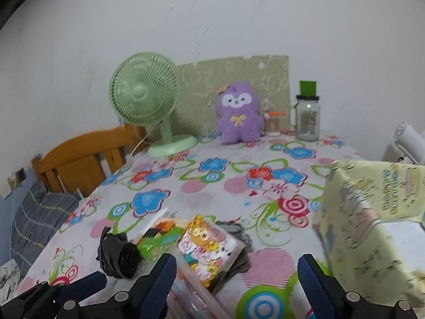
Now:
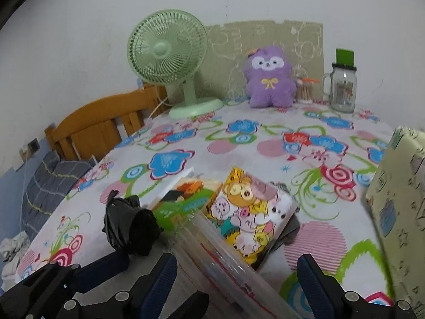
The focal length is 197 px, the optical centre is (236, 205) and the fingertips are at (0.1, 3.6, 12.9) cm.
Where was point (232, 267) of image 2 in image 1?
[194, 288]
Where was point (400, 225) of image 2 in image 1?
[336, 245]
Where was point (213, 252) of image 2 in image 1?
[180, 275]
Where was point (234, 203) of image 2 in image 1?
[195, 242]
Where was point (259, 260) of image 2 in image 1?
[212, 285]
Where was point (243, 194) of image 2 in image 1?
[201, 236]
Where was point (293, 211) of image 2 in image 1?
[240, 248]
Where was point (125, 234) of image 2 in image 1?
[115, 261]
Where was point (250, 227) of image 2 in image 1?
[205, 260]
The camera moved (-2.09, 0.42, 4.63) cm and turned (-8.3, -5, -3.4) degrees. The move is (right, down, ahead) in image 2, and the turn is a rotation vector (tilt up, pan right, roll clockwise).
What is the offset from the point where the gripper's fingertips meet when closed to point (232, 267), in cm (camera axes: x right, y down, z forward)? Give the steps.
Match in image 1: (194, 288)
Lens distortion: too large to triangulate
Depth by eye ≈ 10.6 cm
Right of the camera ≈ -0.2 cm
Down from the camera ≈ 3.5 cm
From the fingertips = (right, down, depth) − fingertips = (-0.2, 3.5, 10.6) − (0.1, 3.6, 12.9) = (-0.3, -0.1, -2.3) cm
If I closed now, would that point be between the fingertips? yes
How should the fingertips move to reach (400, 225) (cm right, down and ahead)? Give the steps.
Match in image 1: (336, 245)
Lens distortion: too large to triangulate
Depth by eye ≈ 11.2 cm
Right of the camera ≈ 12.7 cm
Down from the camera ≈ 1.6 cm
From the fingertips = (right, down, depth) − fingertips = (12.7, 1.6, 11.2) − (0.1, 3.6, 12.9) = (12.6, -2.0, -1.7) cm
If I closed now, would that point be between the fingertips? no
